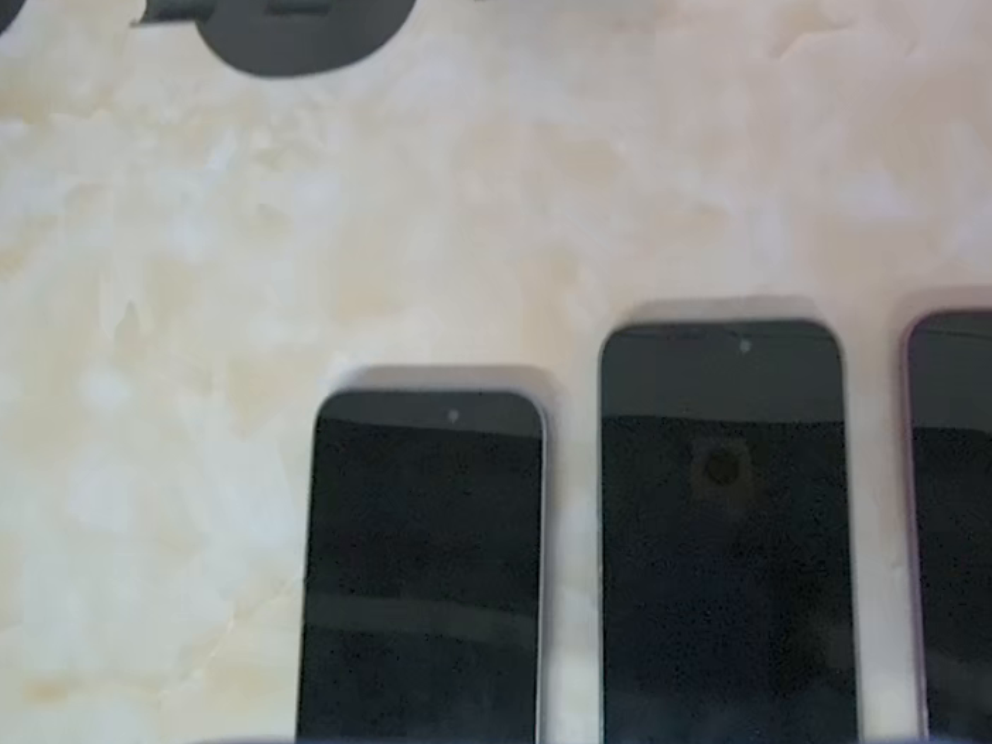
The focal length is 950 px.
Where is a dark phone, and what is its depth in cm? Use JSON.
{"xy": [427, 461], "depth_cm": 27.8}
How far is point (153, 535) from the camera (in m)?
0.29
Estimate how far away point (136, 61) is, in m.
0.32
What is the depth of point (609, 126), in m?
0.30
